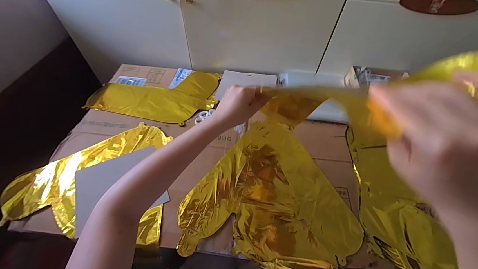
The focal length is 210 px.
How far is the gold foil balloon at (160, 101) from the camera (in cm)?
68.6
